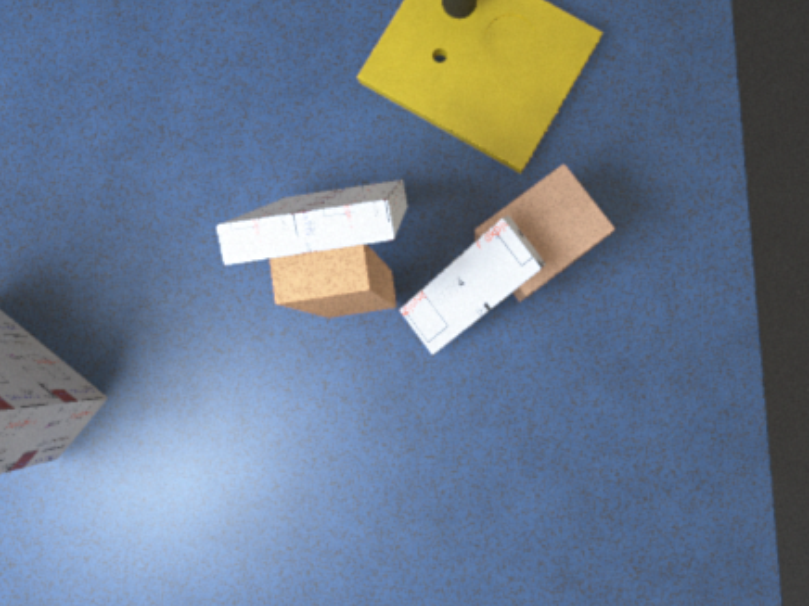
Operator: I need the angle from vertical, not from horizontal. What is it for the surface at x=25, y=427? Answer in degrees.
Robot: 0°
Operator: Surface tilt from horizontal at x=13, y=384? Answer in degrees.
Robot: 90°
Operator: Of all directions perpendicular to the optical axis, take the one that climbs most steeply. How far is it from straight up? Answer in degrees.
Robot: 84°
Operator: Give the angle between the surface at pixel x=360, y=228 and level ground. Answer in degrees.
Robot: 16°
